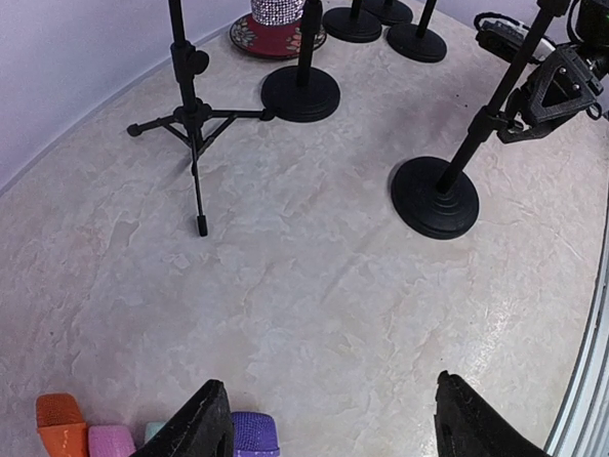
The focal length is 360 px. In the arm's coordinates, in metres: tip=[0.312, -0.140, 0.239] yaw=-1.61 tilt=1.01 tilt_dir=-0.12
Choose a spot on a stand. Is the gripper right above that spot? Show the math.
Stand: at (434, 195)
Spot straight below the gripper: (300, 409)
Offset right in the picture ~ 0.149 m
Offset up in the picture ~ 0.227 m
Picture right, in the arm's axes = (cos(yaw), sin(yaw)) = (cos(-1.61), sin(-1.61)) = (-0.039, -0.999)
Picture up, in the arm's axes = (-sin(yaw), cos(yaw)) = (0.999, -0.039)
Move = offset right * picture right + offset up * picture up = 0.149 * (-0.039, -0.999) + 0.227 * (0.999, -0.039) = (0.221, -0.158) m
Goal = tip + move = (0.312, -0.140) + (0.221, -0.158) = (0.533, -0.298) m
Distance to move = sqrt(0.221**2 + (-0.158)**2) = 0.272 m
Lined up (within 0.02 m)? 0.272 >= 0.02, so no
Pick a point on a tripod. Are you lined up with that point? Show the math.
Tripod: at (190, 61)
Spot straight below the gripper: (300, 409)
Offset right in the picture ~ -0.110 m
Offset up in the picture ~ 0.258 m
Picture right, in the arm's axes = (cos(yaw), sin(yaw)) = (cos(-1.61), sin(-1.61)) = (-0.039, -0.999)
Picture up, in the arm's axes = (-sin(yaw), cos(yaw)) = (0.999, -0.039)
Move = offset right * picture right + offset up * picture up = -0.110 * (-0.039, -0.999) + 0.258 * (0.999, -0.039) = (0.262, 0.100) m
Goal = tip + move = (0.312, -0.140) + (0.262, 0.100) = (0.574, -0.040) m
Distance to move = sqrt(0.262**2 + 0.100**2) = 0.280 m
Lined up (within 0.02 m)? 0.280 >= 0.02, so no
